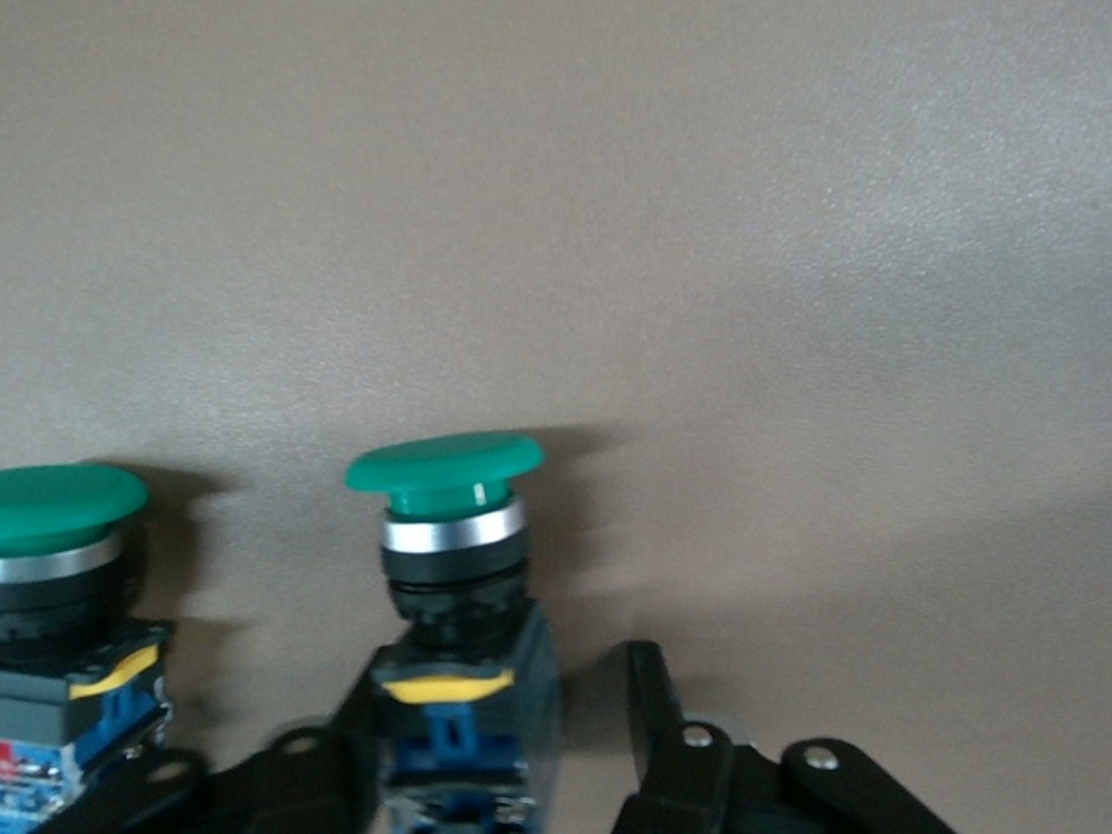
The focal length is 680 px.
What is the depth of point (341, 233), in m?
0.151
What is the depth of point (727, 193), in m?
0.140
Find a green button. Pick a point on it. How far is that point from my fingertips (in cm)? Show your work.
Where the fingertips would meet: at (519, 679), depth ≈ 16.4 cm
Green button: at (442, 478), depth ≈ 12.4 cm
Forward = object depth - fingertip depth = 12.4 - 16.4 = -4.0 cm
Right of the fingertips ≈ -1.2 cm
Down from the fingertips ≈ -5.2 cm
Straight-line distance = sqrt(forward^2 + right^2 + down^2) = sqrt((-4.0)^2 + (-1.2)^2 + (-5.2)^2) = 6.7 cm
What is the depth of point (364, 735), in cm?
12.5
